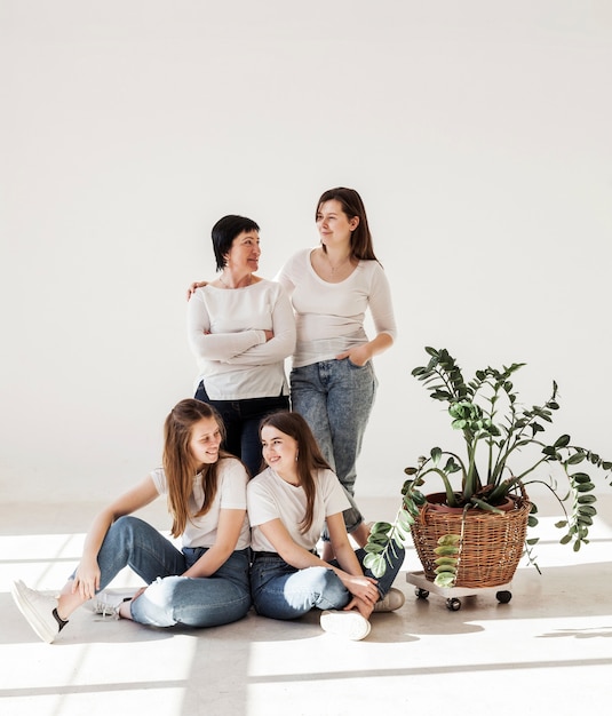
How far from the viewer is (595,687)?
2.90 m

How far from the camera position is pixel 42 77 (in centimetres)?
577

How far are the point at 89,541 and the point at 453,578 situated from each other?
3.98 feet

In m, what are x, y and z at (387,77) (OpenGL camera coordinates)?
(0.44, 1.53, -5.85)

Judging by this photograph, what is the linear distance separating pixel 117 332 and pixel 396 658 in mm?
3182

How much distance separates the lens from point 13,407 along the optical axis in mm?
5914

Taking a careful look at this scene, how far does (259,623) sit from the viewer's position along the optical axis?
139 inches

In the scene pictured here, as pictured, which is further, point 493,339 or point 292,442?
point 493,339

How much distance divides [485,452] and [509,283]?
0.98m

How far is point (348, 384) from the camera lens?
159 inches

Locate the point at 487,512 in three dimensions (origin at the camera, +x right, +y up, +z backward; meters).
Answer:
(0.62, -0.53, -3.66)

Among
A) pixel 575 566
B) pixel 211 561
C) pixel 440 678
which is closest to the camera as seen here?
pixel 440 678

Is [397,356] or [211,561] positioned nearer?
[211,561]

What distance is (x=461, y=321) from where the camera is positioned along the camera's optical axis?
5973 mm

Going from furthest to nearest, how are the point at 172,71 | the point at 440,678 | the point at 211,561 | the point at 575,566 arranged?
the point at 172,71 > the point at 575,566 > the point at 211,561 > the point at 440,678

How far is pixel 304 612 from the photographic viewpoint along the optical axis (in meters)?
3.50

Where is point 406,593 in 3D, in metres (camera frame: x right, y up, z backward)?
(0.37, -0.86, -3.92)

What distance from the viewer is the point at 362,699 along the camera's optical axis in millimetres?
2850

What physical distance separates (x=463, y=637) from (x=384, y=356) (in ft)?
9.15

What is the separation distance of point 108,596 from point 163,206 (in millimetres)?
2714

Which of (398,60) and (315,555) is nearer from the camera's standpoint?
(315,555)

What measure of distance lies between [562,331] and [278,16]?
7.67 ft

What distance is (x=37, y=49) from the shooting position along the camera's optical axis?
5750mm
